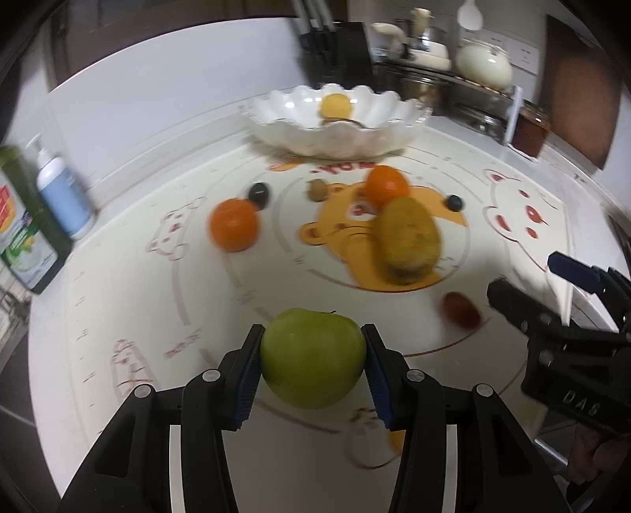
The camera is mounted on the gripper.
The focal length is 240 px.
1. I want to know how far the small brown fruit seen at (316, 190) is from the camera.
230 millimeters or so.
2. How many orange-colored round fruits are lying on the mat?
Two.
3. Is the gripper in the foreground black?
Yes, the gripper in the foreground is black.
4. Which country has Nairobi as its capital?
Nairobi is the capital of Kenya.
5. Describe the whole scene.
A gripper reaches over a pale mat with cartoon animal drawings, where several fruits are spread out on a kitchen counter. A white bowl with a wavy rim sits at the back of the mat. Bottles stand on the left, and pots and other kitchenware are in the background.
